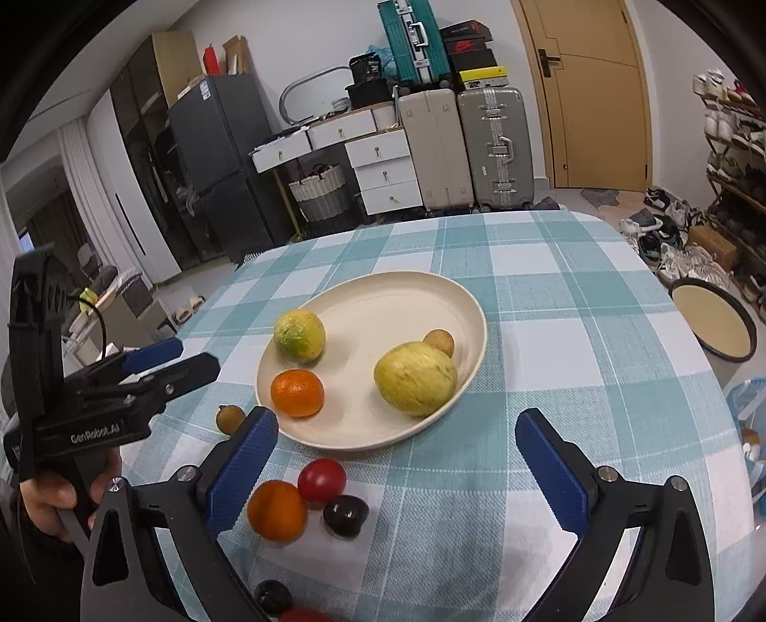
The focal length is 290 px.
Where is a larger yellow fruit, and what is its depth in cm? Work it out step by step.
Position in the image: (414, 378)
Endpoints: (390, 349), (442, 406)
Size in pixels = √((442 - 390)² + (406 - 349)²) = 77 px
Actual size ≈ 5.4 cm
Distance = focal length × actual size / size in pixels = 290 × 5.4 / 77 = 20.3 cm
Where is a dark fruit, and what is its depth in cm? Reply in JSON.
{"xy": [346, 515], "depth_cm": 15.8}
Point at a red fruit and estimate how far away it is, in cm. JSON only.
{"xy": [322, 480], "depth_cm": 17.5}
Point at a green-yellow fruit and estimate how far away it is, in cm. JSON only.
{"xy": [299, 335], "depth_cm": 27.9}
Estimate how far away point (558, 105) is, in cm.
175.0
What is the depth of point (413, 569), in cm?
14.0
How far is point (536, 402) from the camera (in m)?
0.211
